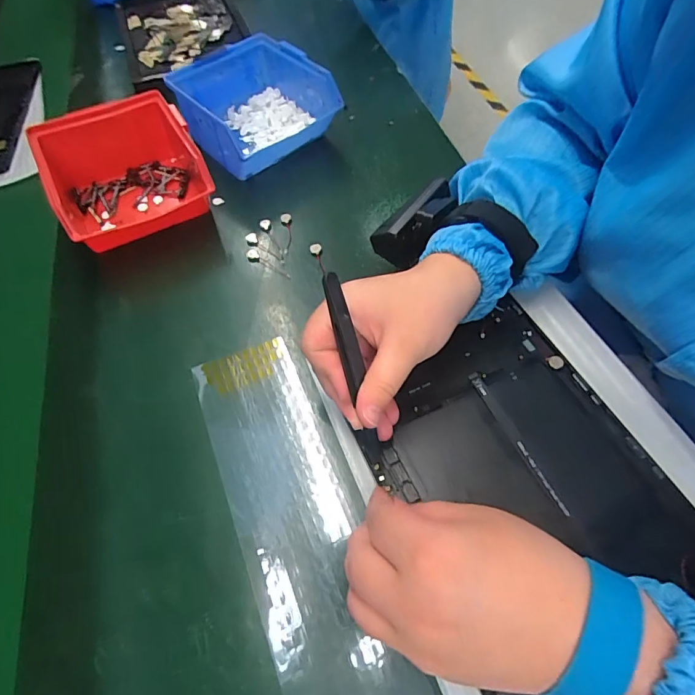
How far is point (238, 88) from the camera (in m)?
0.41
